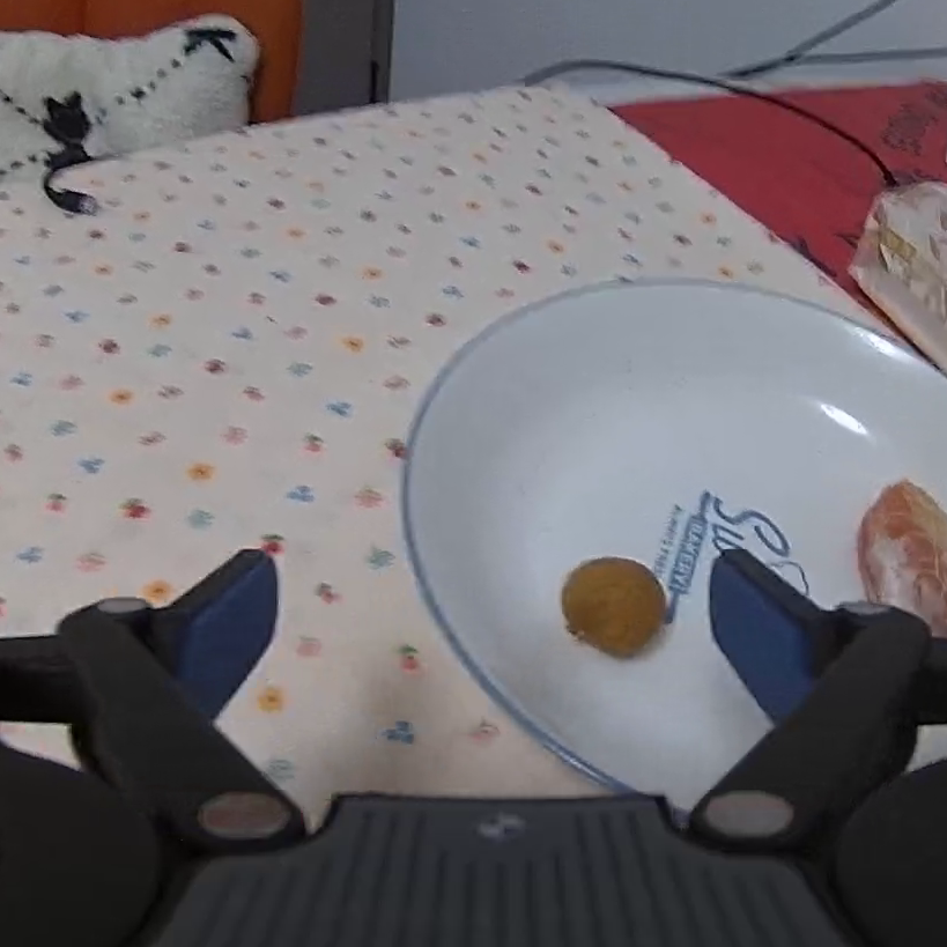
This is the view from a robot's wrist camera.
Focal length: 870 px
Would a gripper entering from the right border of the photo reach the white plate at pixel (664, 424) sooner than one entering from the left border? Answer: yes
Is a rightward sweep from the image centre the one that risks meeting the white plate at pixel (664, 424)? Answer: yes
